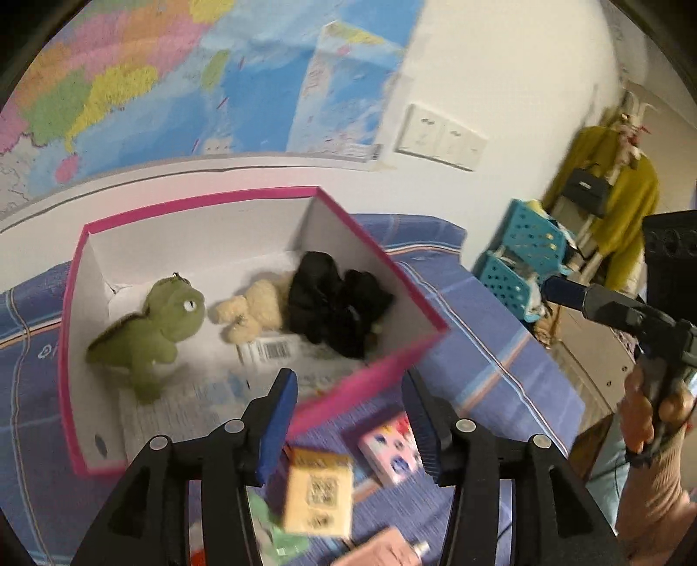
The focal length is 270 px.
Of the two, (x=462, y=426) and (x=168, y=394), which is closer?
(x=462, y=426)

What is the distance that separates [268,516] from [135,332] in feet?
0.61

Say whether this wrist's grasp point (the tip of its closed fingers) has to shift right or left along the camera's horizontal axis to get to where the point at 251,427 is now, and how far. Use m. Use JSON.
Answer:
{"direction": "left", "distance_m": 0.029}

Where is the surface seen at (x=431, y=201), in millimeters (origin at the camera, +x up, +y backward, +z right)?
(213, -510, 171)

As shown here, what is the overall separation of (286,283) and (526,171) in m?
0.81

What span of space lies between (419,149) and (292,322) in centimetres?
35.3

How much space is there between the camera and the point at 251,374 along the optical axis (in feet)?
0.77

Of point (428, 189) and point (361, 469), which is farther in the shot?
point (428, 189)

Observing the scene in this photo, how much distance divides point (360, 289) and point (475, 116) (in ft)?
1.43

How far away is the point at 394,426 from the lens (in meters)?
0.23

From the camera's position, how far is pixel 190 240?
272 millimetres

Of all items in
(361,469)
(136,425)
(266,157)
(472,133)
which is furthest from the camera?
(472,133)

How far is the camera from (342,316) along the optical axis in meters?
0.27

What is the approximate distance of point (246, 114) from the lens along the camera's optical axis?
22.6cm

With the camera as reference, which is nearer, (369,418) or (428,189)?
(369,418)

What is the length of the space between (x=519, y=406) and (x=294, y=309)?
0.33m

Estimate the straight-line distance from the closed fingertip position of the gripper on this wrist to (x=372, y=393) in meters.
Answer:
0.14

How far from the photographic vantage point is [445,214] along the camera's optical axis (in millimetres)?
569

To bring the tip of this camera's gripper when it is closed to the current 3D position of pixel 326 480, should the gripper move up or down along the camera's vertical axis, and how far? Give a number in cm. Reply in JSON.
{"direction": "down", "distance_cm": 10.3}

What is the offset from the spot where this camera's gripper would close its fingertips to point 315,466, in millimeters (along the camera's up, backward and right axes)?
(-94, -53, -26)

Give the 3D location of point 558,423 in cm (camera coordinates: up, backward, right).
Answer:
(-18.7, -29.4, 32.8)

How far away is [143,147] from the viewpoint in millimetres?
182

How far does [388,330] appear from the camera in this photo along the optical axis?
0.913ft

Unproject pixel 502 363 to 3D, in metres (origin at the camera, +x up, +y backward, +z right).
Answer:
(-0.091, -0.356, 0.236)

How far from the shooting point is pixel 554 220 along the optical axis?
26.53 inches

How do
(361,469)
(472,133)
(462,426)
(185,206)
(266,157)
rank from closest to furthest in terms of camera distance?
1. (462,426)
2. (361,469)
3. (185,206)
4. (266,157)
5. (472,133)
